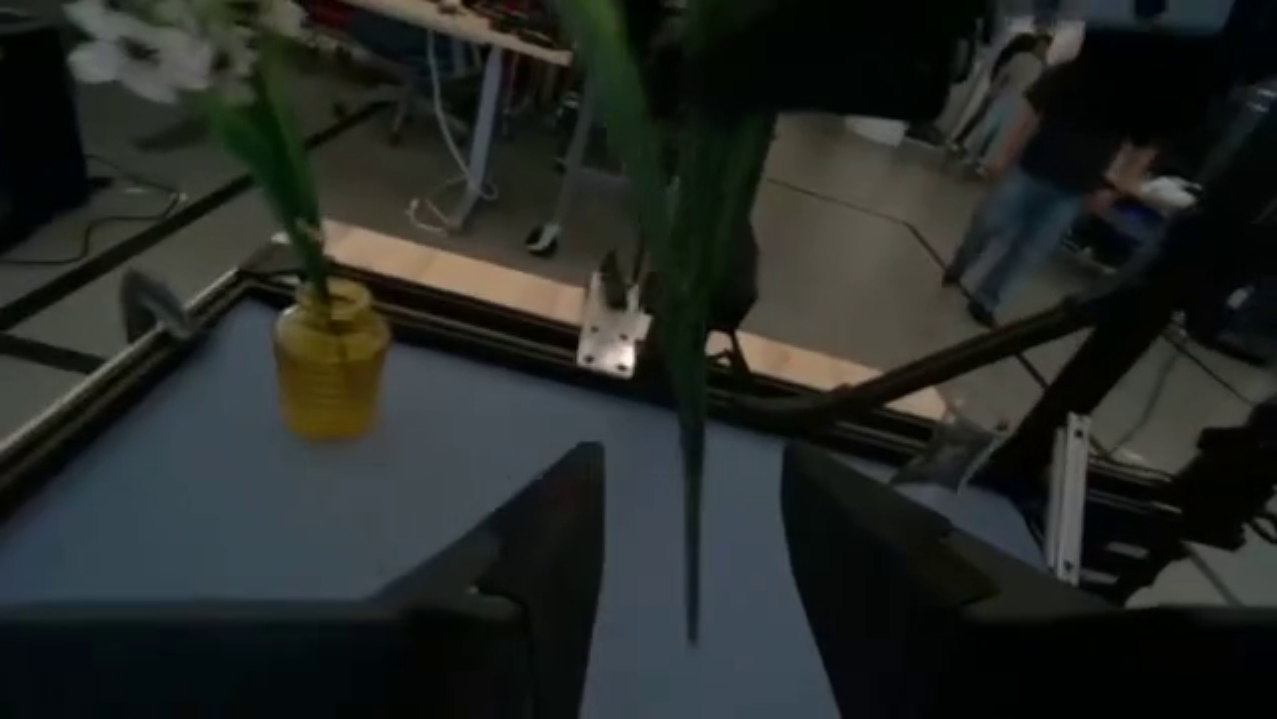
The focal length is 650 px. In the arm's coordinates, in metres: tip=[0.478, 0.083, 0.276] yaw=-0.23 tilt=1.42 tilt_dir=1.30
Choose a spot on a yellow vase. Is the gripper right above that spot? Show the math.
Yellow vase: pixel (328, 360)
Spot straight below the gripper: below the picture
Gap right in the picture ≈ -0.171 m
Gap up in the picture ≈ 0.274 m
Picture right, in the arm's axes = (cos(yaw), sin(yaw)) = (cos(-0.23), sin(-0.23)) = (0.974, -0.228)
Picture up, in the arm's axes = (-sin(yaw), cos(yaw)) = (0.228, 0.974)
Move = gap right · picture right + gap up · picture up = -0.171 · (0.974, -0.228) + 0.274 · (0.228, 0.974) = (-0.104, 0.306) m
Target = tip + move = (0.478, 0.083) + (-0.104, 0.306) = (0.374, 0.389) m
Length of the move = √((-0.104)² + 0.306²) = 0.323 m
Lined up (within 0.02 m)? 0.323 ≥ 0.02, so no
